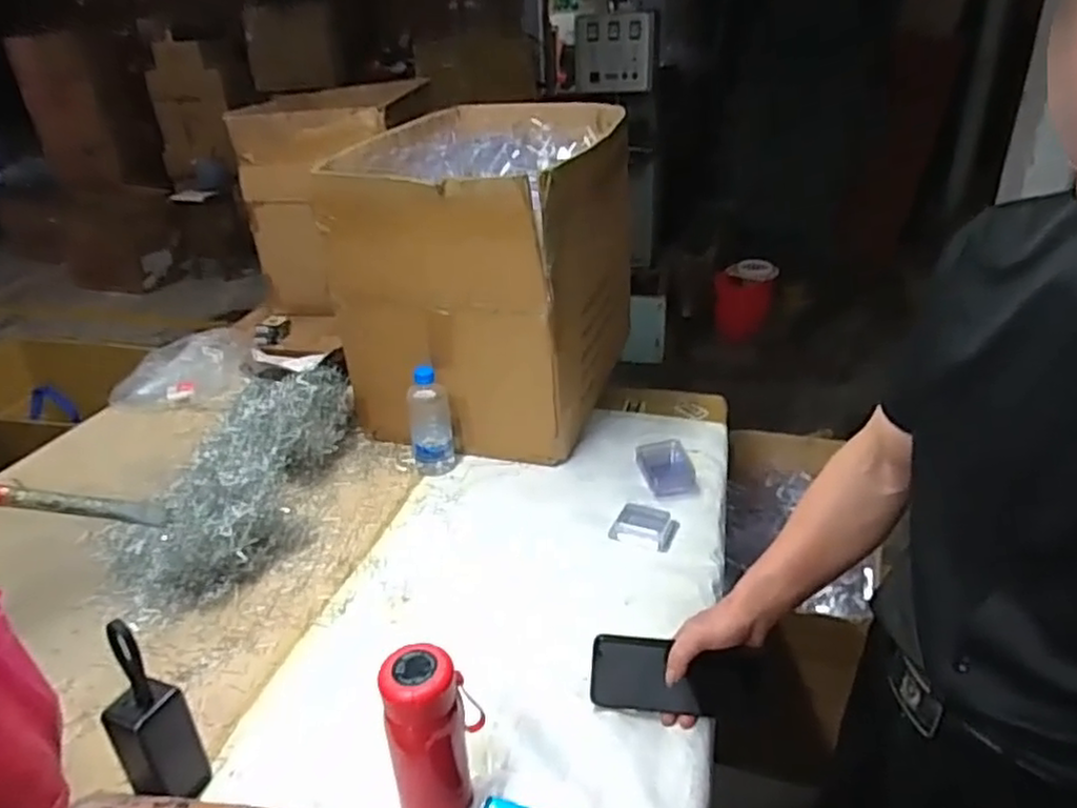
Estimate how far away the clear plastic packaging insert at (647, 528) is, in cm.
105.7
